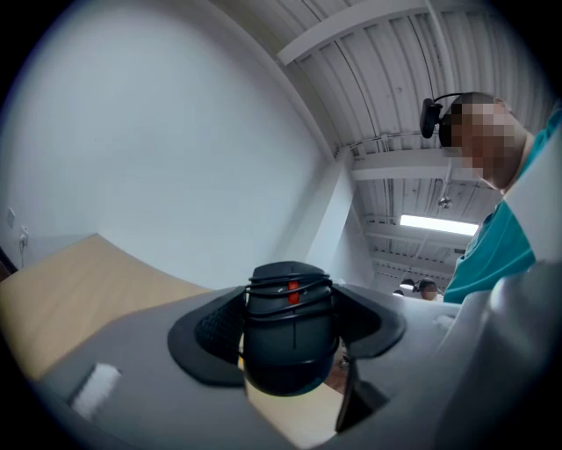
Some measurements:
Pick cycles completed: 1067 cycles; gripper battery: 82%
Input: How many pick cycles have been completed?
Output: 1067 pick cycles have been completed.
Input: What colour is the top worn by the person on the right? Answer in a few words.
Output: Teal and white
Input: Depth reading at the point at (381,250) in millimetres?
Output: 3928 mm
Input: Say the depth of the red scroll wheel at pixel (291,294). [millimetres]
Output: 87 mm
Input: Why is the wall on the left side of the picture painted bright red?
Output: The wall on the left isn't bright red; it is a plain pale white or grey.
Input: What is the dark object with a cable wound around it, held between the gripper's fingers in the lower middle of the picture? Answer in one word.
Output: Mouse
